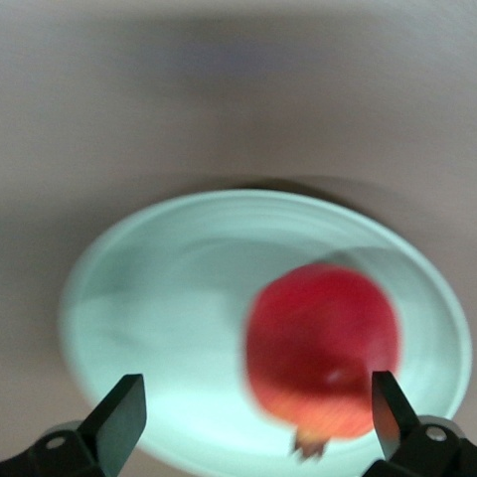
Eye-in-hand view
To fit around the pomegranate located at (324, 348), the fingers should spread 65mm.
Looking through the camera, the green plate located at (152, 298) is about 228mm away.
